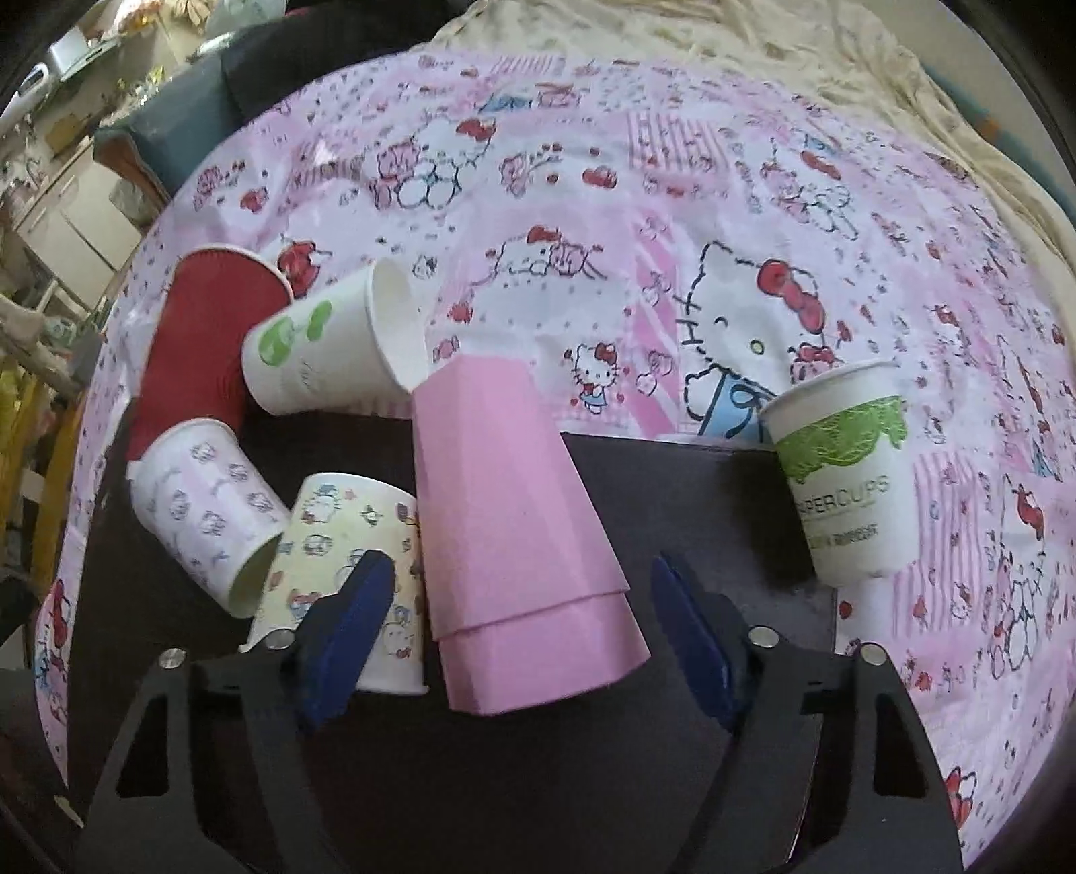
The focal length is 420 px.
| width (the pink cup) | 5.6 cm |
